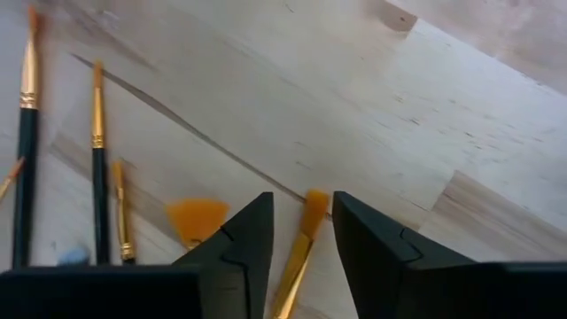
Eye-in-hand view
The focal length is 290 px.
the orange-ferruled brush at pixel <198, 215> camera depth (centimeters): 12.2
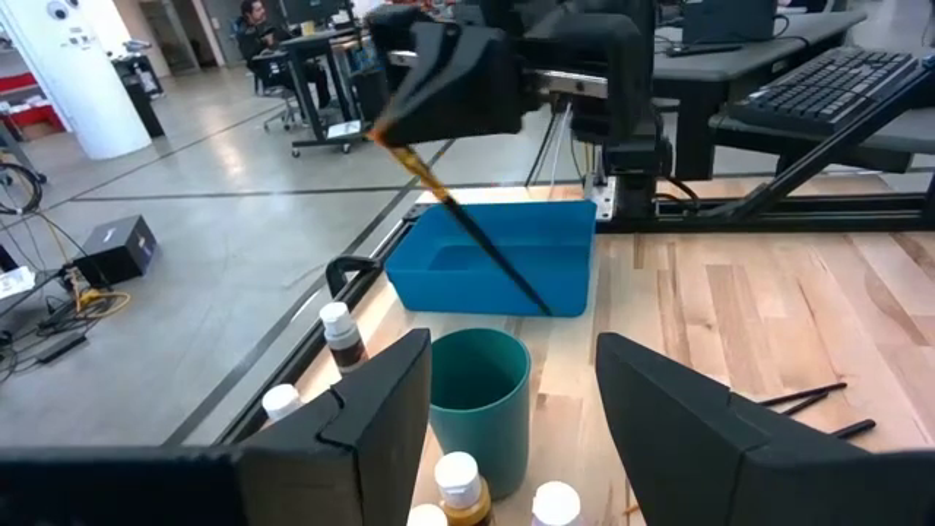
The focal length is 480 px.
the teal cup camera depth (centimeters): 32.4
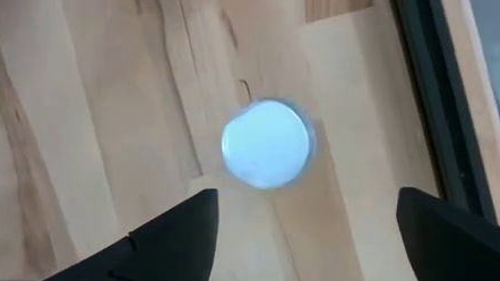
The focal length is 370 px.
the white cap camera depth (centimeters): 11.1
